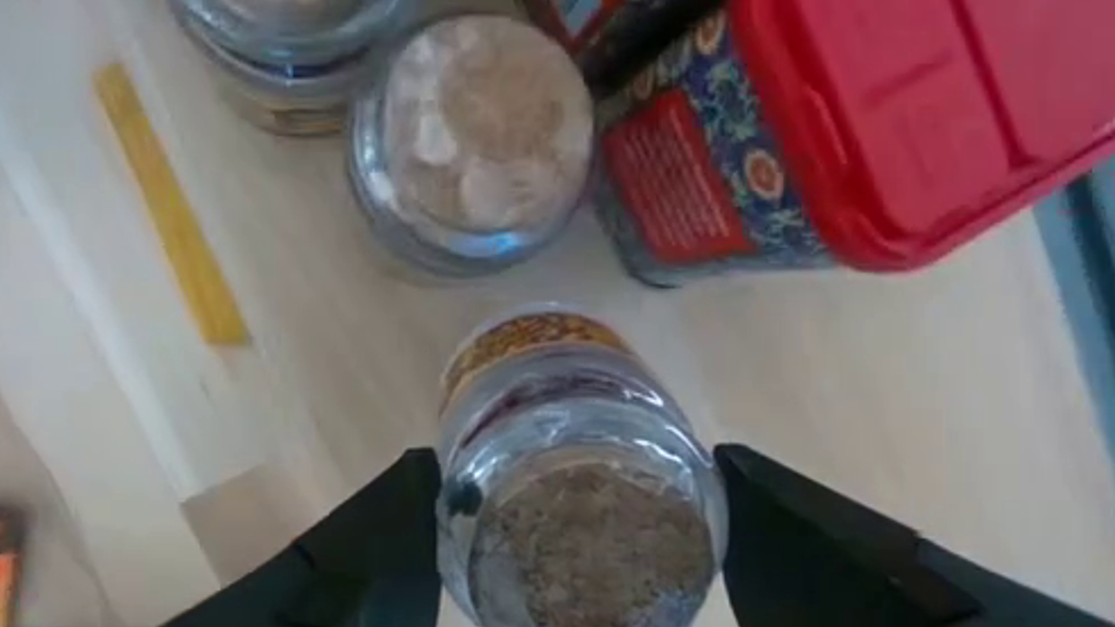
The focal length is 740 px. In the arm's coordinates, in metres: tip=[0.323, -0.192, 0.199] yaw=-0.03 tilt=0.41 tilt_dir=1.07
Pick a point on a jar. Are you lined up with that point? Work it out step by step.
Jar: pixel (580, 507)
Spot straight below the gripper: (578, 487)
Offset right in the image: about -0.006 m
Offset up in the image: about 0.001 m
Image right, in the arm's axes = (cos(yaw), sin(yaw)) = (cos(-0.03), sin(-0.03)) = (1.000, -0.030)
Image up, in the arm's axes = (-sin(yaw), cos(yaw)) = (0.030, 1.000)
Move = offset right * image right + offset up * image up = -0.006 * (1.000, -0.030) + 0.001 * (0.030, 1.000) = (-0.006, 0.001) m
Target = tip + move = (0.323, -0.192) + (-0.006, 0.001) = (0.317, -0.191) m
Distance to move = sqrt((-0.006)^2 + 0.001^2) = 0.006 m
Lined up (within 0.02 m)? 0.006 < 0.02, so yes
